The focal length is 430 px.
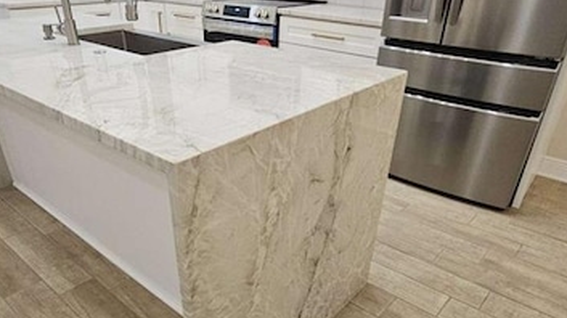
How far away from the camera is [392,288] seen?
1779 millimetres

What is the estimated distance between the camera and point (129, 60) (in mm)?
1429

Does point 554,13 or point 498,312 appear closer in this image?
point 498,312

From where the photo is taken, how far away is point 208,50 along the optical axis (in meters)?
1.59

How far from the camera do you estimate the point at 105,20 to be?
2.32 metres

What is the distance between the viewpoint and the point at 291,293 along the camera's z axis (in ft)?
4.18

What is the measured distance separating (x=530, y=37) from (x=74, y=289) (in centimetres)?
229

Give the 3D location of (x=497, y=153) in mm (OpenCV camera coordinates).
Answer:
(1112, -17, 2313)

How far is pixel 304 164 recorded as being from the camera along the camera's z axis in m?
1.11

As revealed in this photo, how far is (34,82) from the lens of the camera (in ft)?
3.82

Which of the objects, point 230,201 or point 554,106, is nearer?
point 230,201

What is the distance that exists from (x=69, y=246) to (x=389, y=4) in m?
2.03

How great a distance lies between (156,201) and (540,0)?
6.08ft

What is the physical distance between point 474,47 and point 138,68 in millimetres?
1653

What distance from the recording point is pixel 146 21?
155 inches

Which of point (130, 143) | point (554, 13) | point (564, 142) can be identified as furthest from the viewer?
point (564, 142)

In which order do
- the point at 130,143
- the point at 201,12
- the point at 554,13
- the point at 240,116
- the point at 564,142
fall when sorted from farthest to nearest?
the point at 201,12, the point at 564,142, the point at 554,13, the point at 240,116, the point at 130,143

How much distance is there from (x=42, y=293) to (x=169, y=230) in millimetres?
719

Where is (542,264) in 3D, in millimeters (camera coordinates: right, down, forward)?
(1189, 494, 1992)

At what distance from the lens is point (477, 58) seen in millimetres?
2244

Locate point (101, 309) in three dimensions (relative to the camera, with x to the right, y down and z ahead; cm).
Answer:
(-71, 58, 157)

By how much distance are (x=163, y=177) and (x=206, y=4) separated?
2497 millimetres

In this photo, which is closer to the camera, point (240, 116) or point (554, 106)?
point (240, 116)
